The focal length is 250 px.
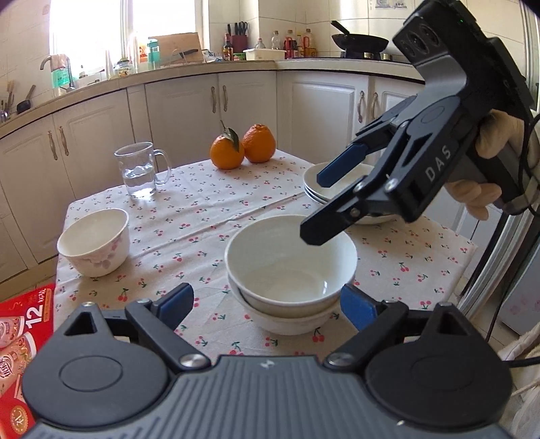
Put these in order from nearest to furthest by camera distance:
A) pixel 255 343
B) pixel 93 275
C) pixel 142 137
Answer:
1. pixel 255 343
2. pixel 93 275
3. pixel 142 137

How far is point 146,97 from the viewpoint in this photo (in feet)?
3.124

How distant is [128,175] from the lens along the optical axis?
42.0cm

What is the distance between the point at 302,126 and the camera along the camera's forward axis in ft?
4.283

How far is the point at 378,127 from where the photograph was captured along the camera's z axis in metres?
0.185

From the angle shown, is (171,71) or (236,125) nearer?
(171,71)

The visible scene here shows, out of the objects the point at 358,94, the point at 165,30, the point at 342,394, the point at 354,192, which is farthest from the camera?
the point at 165,30

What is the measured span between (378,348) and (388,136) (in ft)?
0.566

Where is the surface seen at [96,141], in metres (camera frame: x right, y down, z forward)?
(-0.781, -0.392, 0.905)

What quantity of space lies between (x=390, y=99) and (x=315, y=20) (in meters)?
1.146

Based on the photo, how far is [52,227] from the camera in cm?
90.9

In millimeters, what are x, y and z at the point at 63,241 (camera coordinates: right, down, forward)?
(-270, 19, 253)

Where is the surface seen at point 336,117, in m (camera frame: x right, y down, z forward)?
(0.328, -0.522, 1.080)

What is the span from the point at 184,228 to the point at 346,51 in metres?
1.229

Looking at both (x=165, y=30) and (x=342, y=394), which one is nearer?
(x=342, y=394)

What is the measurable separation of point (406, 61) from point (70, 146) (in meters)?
1.772

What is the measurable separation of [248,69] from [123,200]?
1.062 m

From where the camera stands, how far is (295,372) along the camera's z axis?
5.4cm

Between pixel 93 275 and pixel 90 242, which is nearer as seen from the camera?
pixel 93 275

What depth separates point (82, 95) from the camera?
29.03 inches

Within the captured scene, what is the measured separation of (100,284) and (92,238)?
3.19 inches

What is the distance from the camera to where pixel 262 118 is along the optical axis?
1386 mm

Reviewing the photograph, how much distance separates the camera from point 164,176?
21.32 inches
